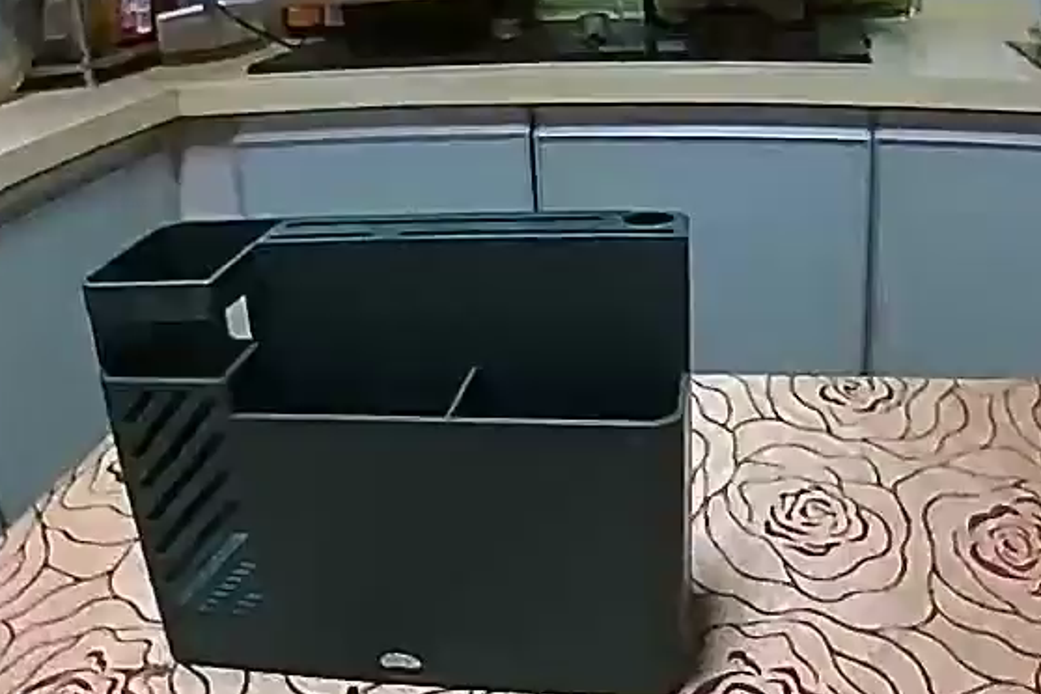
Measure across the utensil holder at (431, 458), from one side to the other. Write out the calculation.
Actual size ≈ 17.3 cm
Edges: (385, 214), (397, 679)
Size in pixels = √((397 − 385)² + (679 − 214)²) = 465 px
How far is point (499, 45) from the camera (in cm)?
131.3
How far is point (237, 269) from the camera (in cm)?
39.3
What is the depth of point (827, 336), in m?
1.243
